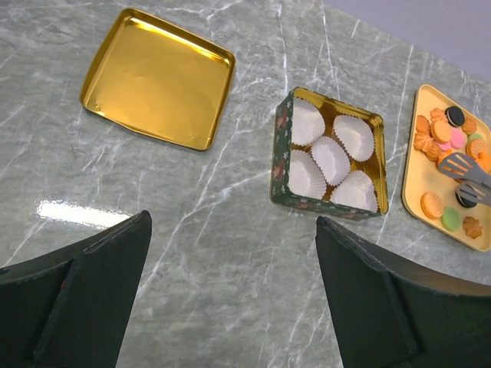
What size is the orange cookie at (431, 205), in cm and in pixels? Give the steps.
Actual size ≈ 5.0 cm
Endpoints: (422, 196), (441, 215)
Apparent size = √((441 - 422)² + (215 - 196)²) = 27 px
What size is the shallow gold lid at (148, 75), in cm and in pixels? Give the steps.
Actual size ≈ 18.1 cm
Endpoints: (97, 54), (222, 106)
Apparent size = √((222 - 97)² + (106 - 54)²) = 135 px
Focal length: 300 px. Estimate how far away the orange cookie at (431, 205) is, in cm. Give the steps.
Depth = focal length · actual size / apparent size = 300 · 5.0 / 27 = 55.6 cm
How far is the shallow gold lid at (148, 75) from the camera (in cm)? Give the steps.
Depth = focal length · actual size / apparent size = 300 · 18.1 / 135 = 40.2 cm
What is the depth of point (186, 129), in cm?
41.6
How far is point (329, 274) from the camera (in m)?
0.126
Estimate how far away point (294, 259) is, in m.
0.423
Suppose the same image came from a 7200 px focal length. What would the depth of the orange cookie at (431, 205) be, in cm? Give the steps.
Depth = focal length · actual size / apparent size = 7200 · 5.0 / 27 = 1333.3 cm
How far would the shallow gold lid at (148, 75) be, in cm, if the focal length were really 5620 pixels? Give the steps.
Depth = focal length · actual size / apparent size = 5620 · 18.1 / 135 = 753.5 cm
